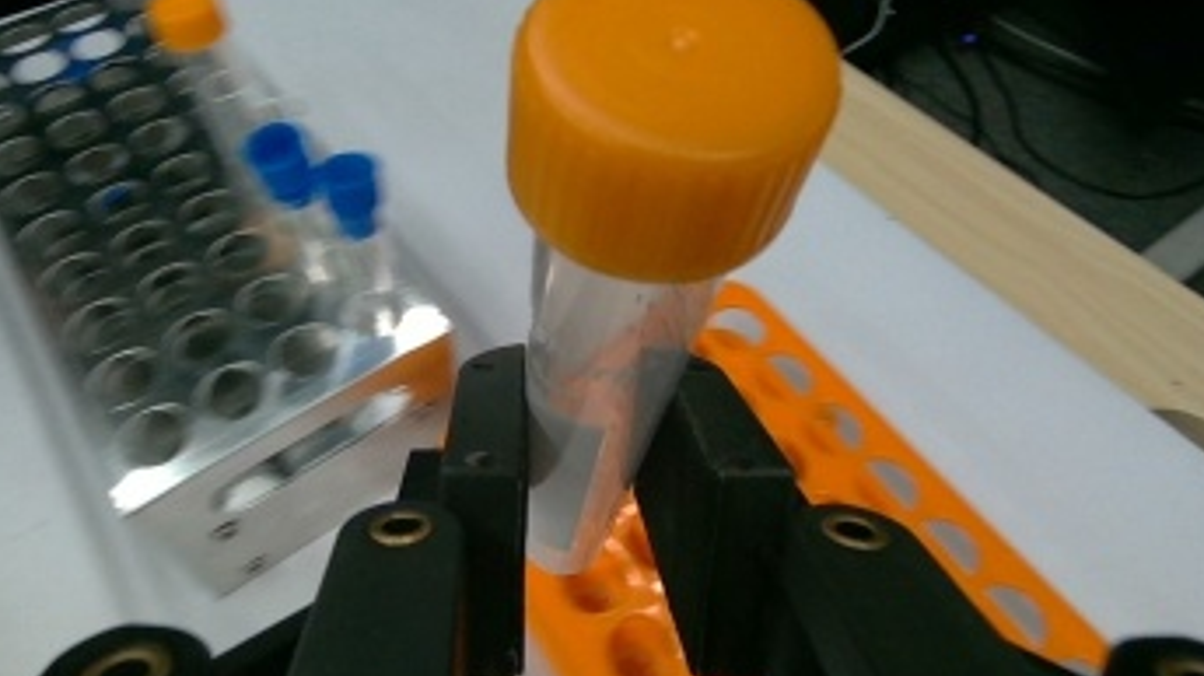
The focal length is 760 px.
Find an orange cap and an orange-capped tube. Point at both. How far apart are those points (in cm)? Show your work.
Orange cap: pixel (183, 12), depth: about 22.6 cm
Orange-capped tube: pixel (673, 92), depth: about 4.1 cm
Offset in the image plane: about 13.7 cm
Depth offset = 22.6 - 4.1 = 18.5 cm
Distance = sqrt(offset in the image plane^2 + depth offset^2) = sqrt(13.7^2 + 18.5^2) = 23.0 cm
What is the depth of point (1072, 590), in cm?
25.2
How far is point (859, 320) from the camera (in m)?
0.316
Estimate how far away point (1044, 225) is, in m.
0.371
